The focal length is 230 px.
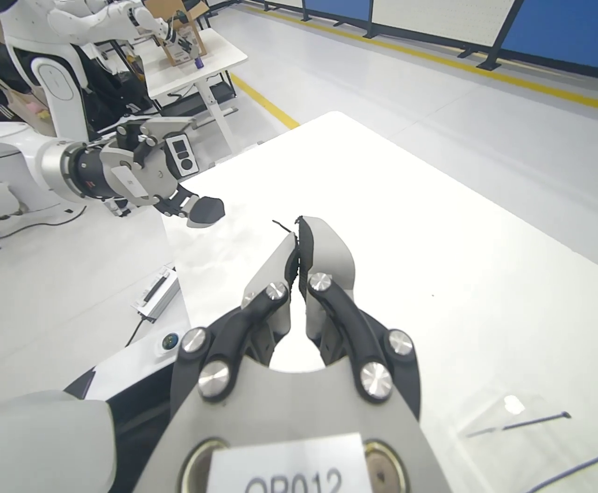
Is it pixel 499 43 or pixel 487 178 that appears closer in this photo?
pixel 487 178

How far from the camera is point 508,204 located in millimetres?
1073

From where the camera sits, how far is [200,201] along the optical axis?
11.06 inches

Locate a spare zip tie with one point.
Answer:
[518,424]

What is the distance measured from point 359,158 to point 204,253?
0.416 metres

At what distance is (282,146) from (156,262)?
3.625 ft

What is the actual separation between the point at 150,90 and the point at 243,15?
3.772 metres

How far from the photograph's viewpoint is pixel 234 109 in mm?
2017

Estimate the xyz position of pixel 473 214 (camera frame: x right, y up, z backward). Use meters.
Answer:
(0.318, 0.037, -0.391)

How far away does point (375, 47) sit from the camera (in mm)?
2146

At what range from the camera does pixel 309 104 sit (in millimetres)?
1841

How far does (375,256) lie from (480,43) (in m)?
2.413

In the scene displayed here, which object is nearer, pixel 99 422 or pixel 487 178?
pixel 99 422

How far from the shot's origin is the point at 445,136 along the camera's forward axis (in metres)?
1.376

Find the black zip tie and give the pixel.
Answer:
(285,228)

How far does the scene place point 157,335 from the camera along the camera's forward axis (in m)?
0.672

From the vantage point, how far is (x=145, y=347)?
2.139ft

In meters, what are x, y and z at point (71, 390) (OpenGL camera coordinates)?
(-0.719, -0.486, -0.633)
